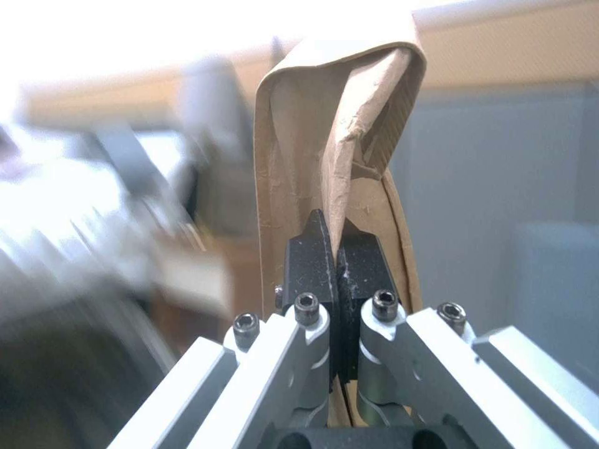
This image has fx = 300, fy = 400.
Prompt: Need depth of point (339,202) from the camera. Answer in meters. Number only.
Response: 0.125

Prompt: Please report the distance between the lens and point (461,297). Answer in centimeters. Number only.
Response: 91.0

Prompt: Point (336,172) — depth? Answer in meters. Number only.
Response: 0.125

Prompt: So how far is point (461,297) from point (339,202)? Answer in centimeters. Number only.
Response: 92.9

